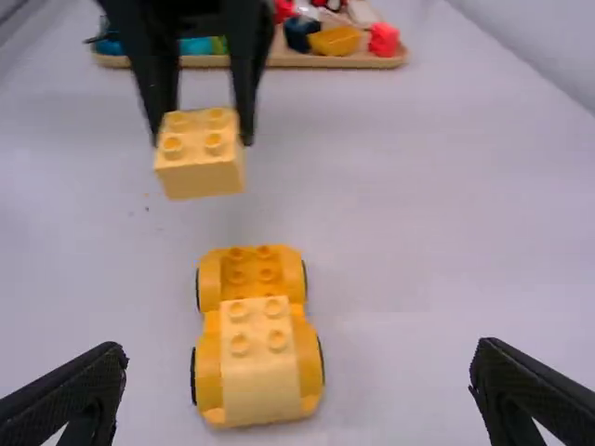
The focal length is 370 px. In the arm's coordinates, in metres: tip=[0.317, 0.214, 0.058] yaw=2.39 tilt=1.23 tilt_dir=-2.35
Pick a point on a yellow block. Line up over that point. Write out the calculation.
Yellow block: at (199, 155)
Spot straight below the gripper: below the picture
Gap right in the picture: about -0.041 m
Gap up in the picture: about 0.078 m
Picture right, in the arm's axes = (cos(yaw), sin(yaw)) = (cos(2.39), sin(2.39)) = (-0.731, 0.683)
Picture up, in the arm's axes = (-sin(yaw), cos(yaw)) = (-0.683, -0.731)
Move = gap right * picture right + gap up * picture up = -0.041 * (-0.731, 0.683) + 0.078 * (-0.683, -0.731) = (-0.023, -0.085) m
Goal = tip + move = (0.317, 0.214) + (-0.023, -0.085) = (0.294, 0.129) m
Length of the move = sqrt((-0.023)^2 + (-0.085)^2) = 0.088 m
Lined up before the move (within 0.02 m)? 0.088 >= 0.02, so no
